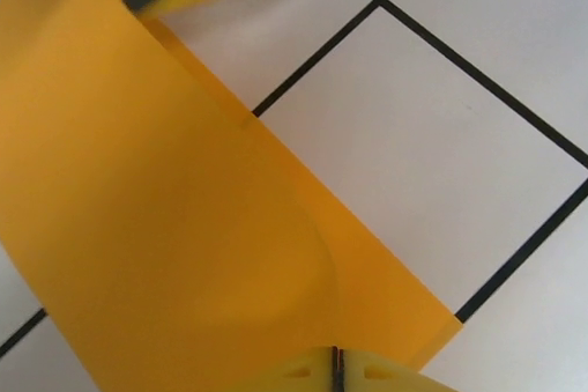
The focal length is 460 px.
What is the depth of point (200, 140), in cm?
16.6
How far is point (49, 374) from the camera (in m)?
0.155
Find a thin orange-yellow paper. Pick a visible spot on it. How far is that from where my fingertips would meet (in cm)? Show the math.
Where the fingertips would meet: at (338, 372), depth ~ 9.4 cm
Thin orange-yellow paper: at (191, 260), depth ~ 15.6 cm
Forward = object depth - fingertip depth = 15.6 - 9.4 = 6.2 cm
Right of the fingertips ~ -5.0 cm
Down from the fingertips ~ -1.6 cm
Straight-line distance = sqrt(forward**2 + right**2 + down**2) = sqrt(6.2**2 + (-5.0)**2 + (-1.6)**2) = 8.1 cm
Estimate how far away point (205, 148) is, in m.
0.165
